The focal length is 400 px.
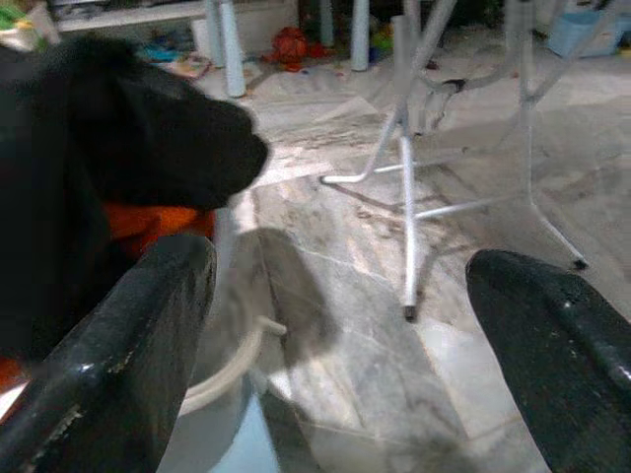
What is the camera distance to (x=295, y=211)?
1219mm

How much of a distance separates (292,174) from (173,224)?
107.5 centimetres

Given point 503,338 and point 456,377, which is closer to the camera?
point 503,338

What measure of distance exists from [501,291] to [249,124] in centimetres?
31.9

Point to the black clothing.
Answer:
[109,159]

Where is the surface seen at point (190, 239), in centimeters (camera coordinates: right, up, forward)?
(-2.9, -0.1, 8.9)

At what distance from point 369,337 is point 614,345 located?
2.859 feet

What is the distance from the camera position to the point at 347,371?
2.785 feet

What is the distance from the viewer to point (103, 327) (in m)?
0.060

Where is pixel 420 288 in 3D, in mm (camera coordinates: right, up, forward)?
(251, -128, 997)

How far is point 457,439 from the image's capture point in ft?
2.462

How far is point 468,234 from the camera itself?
113.4 centimetres

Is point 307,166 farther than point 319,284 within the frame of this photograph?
Yes

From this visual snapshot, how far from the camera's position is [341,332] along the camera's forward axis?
912mm

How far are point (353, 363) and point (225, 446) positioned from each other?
43.5 cm

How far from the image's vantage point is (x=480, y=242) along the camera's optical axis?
110.6 centimetres

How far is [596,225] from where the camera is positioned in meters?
1.141
